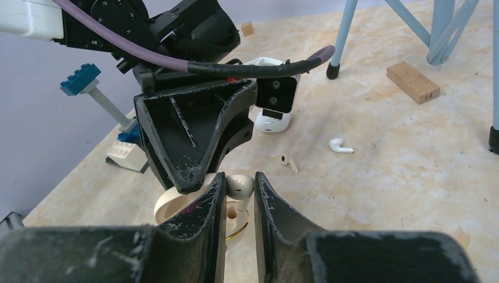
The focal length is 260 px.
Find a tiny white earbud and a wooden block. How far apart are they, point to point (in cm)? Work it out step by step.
Tiny white earbud: pixel (286, 160), depth ≈ 33.4 cm
Wooden block: pixel (416, 85), depth ≈ 32.2 cm
Offset across the image ≈ 19.1 cm
Depth offset = 33.4 - 32.2 = 1.2 cm
Straight-line distance = √(offset across the image² + depth offset²) = √(19.1² + 1.2²) = 19.1 cm
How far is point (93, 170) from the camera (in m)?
0.54
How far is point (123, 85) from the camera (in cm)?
67.7
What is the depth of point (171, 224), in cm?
7.6
